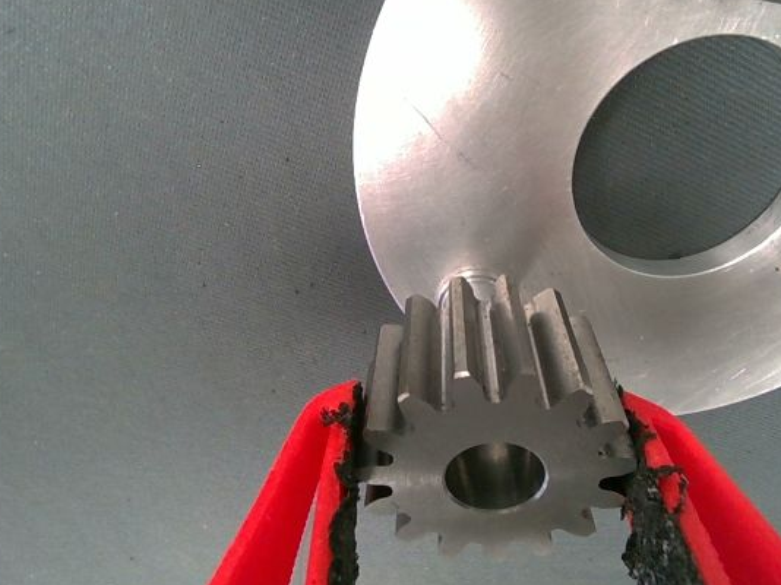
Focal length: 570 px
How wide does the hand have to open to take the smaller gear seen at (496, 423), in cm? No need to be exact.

Best guess: 4 cm.

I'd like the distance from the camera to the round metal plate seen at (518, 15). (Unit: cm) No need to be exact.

Somewhere near 10 cm.

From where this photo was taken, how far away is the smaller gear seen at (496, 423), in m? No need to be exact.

Depth: 0.08 m.

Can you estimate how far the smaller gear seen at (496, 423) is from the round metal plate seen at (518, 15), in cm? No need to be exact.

I get 7 cm.

